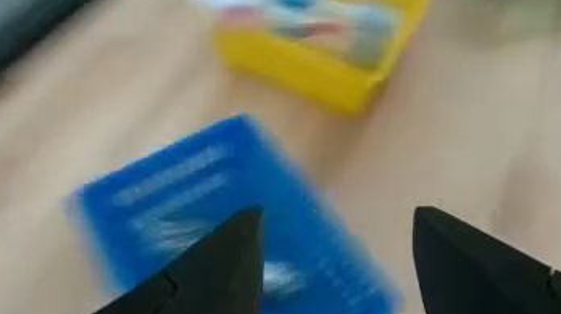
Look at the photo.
How far do the arm's fingertips sit from the blue tray located at (315, 247)? Answer: 18.3 centimeters
